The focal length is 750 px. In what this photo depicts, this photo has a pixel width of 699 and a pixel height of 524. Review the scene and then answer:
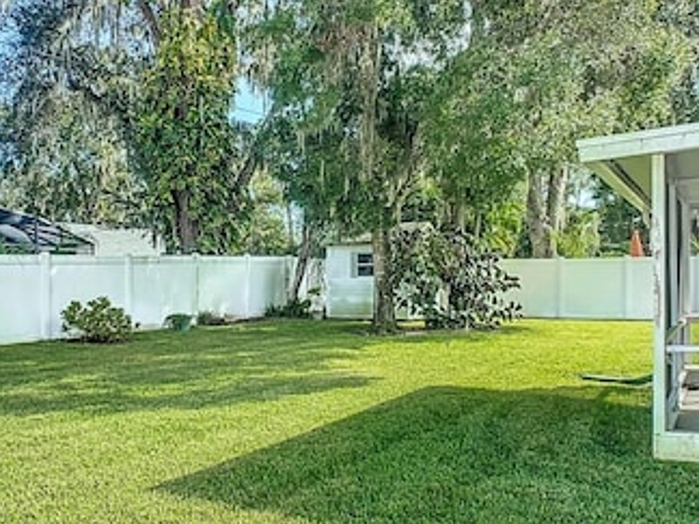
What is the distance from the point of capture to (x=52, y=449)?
513 cm

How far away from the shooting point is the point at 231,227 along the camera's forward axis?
56.0 ft

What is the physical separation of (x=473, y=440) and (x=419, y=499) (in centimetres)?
150

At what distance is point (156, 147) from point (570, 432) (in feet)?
38.7

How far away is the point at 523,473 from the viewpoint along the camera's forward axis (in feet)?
15.8

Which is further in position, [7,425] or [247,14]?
[247,14]

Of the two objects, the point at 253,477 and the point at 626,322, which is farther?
the point at 626,322

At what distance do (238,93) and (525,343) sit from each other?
884cm

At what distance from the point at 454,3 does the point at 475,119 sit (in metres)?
2.29

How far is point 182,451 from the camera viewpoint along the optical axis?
512 centimetres

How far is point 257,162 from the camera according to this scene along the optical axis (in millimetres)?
17195

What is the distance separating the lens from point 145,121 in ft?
51.0

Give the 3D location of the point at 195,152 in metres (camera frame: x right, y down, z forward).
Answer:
(-3.26, -2.31, 15.58)

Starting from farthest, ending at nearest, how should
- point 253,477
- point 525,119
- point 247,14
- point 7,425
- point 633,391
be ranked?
point 247,14 > point 525,119 > point 633,391 > point 7,425 > point 253,477

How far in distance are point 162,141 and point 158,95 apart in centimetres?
94

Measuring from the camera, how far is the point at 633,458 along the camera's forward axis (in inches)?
209

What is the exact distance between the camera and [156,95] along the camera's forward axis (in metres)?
15.5

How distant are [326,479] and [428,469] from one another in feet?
2.28

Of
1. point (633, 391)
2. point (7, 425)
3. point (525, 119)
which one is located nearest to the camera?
point (7, 425)

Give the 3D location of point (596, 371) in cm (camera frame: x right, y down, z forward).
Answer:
(287, 130, 923)

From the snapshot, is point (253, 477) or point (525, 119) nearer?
point (253, 477)

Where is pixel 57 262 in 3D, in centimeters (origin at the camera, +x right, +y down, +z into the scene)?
(-509, 0, 1261)

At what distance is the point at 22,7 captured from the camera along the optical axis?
16.3 metres
